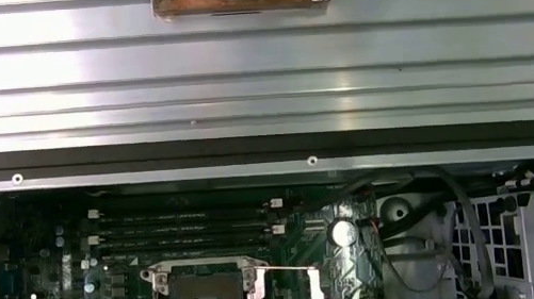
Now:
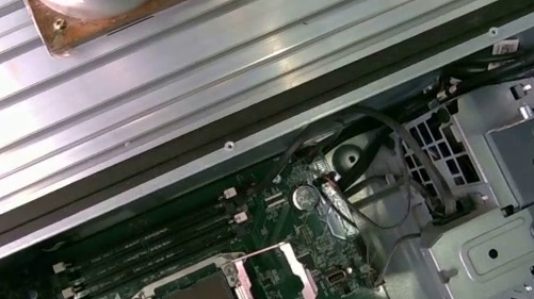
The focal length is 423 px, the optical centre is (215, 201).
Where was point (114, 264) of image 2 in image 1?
[144, 229]
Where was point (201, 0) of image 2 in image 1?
[311, 13]
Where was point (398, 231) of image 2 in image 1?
[419, 297]
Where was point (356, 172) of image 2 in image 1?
[400, 227]
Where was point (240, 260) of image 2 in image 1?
[262, 269]
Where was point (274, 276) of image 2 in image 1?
[288, 295]
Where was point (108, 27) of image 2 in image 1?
[215, 7]
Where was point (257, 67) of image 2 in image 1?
[341, 94]
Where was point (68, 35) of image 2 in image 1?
[176, 2]
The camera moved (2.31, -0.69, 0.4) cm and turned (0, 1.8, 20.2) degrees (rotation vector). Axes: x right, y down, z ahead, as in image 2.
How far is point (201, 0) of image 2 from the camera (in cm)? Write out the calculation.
Same point in image 1: (311, 13)
Lens distortion: small
Without the rotation = (311, 13) rotated by (0, -1.8, -20.2) degrees = (227, -5)
Shift in x = 227 - 201 = 26 px
Pixels from centre = 227 - 215 = 12 px
Depth = (focal length * move right - pixels from centre * move ahead) / shift = (423 * 2.31 - 12 * 0.4) / 26 = (977.13 - 4.8) / 26 = 972.33 / 26 = 37.4 cm
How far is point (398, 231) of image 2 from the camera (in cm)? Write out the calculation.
Same point in image 1: (419, 297)
Lens distortion: small
Without the rotation = (419, 297) rotated by (0, -1.8, -20.2) degrees = (423, 223)
Shift in x = 423 - 398 = 25 px
Pixels from centre = 423 - 215 = 208 px
Depth = (focal length * move right - pixels from centre * move ahead) / shift = (423 * 2.31 - 208 * 0.4) / 25 = (977.13 - 83.2) / 25 = 893.93 / 25 = 35.8 cm
